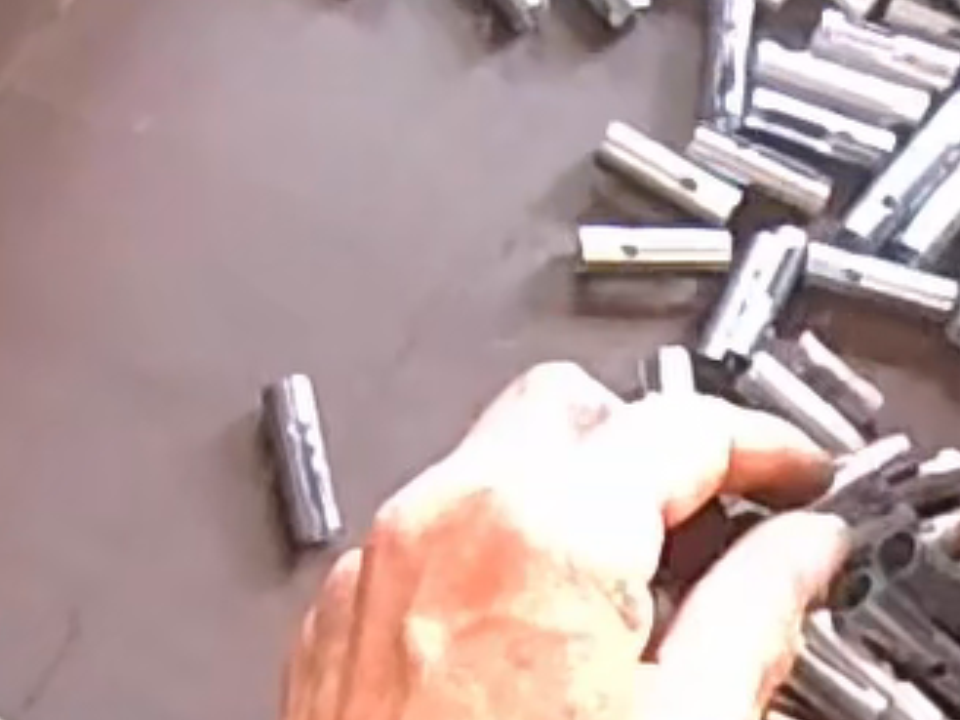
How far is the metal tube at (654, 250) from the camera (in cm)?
40.3
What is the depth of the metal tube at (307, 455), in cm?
38.6
